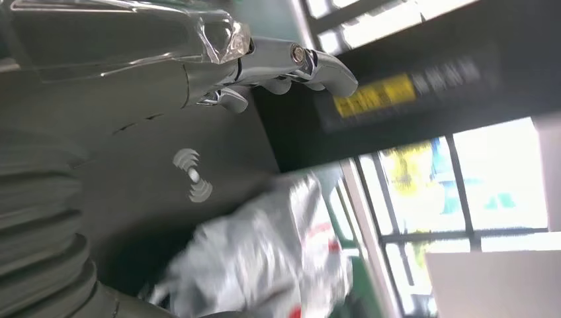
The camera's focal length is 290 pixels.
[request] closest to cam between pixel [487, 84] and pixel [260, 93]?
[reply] pixel [487, 84]
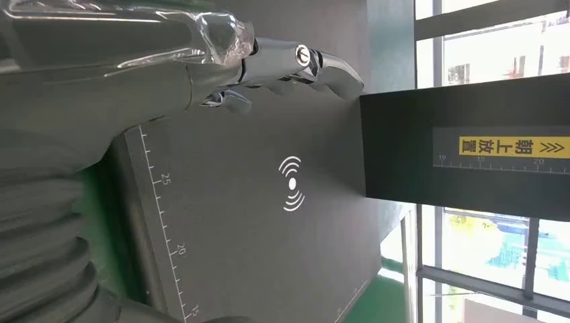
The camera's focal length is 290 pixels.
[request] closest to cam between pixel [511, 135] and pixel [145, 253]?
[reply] pixel [145, 253]
